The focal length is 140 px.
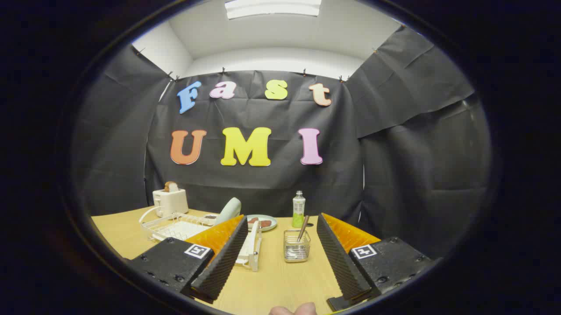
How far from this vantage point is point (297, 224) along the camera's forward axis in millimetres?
629

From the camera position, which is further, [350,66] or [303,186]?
[350,66]

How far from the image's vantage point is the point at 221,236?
94 mm

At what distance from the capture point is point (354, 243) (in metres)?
0.078

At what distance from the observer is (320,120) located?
105.8 cm

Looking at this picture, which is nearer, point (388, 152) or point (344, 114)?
point (388, 152)

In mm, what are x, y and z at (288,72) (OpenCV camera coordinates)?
(39, -968, 1099)

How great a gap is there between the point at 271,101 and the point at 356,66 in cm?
124.8

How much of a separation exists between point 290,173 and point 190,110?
1.006 m

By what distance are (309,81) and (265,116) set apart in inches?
24.06

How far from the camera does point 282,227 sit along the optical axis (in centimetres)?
62.2

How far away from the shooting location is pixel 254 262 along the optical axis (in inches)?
10.22

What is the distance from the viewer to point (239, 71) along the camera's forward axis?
1.019 meters

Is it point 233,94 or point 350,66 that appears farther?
point 350,66

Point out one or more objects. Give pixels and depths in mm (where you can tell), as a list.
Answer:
- white dish rack (175, 227)
- wire basket (296, 251)
- spoon (303, 228): 389 mm

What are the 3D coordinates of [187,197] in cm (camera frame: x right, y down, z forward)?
(-71.8, 30.9, 83.2)

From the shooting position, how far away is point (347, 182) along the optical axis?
0.997 metres

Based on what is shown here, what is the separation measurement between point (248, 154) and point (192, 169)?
44.8 cm
